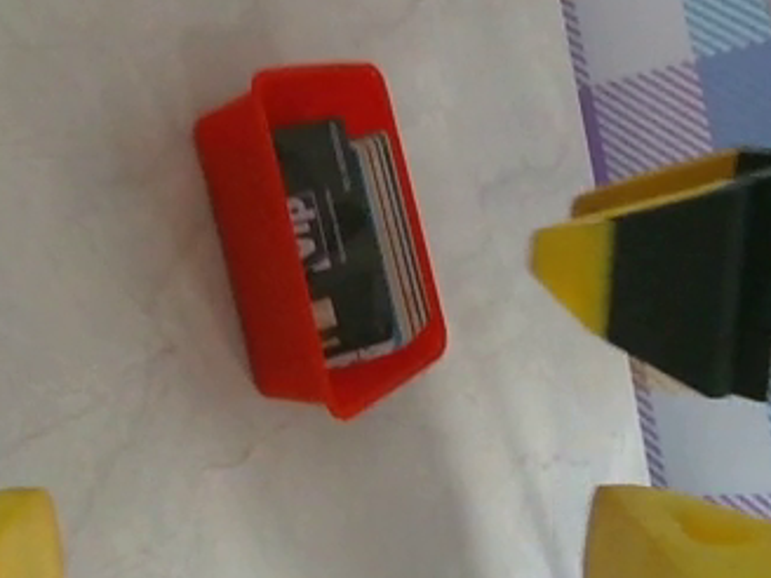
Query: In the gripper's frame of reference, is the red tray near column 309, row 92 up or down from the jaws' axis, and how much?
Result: down: 5.2 centimeters
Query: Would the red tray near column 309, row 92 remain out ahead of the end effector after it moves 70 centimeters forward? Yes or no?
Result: no
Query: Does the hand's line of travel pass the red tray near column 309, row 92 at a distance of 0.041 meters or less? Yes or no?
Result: no
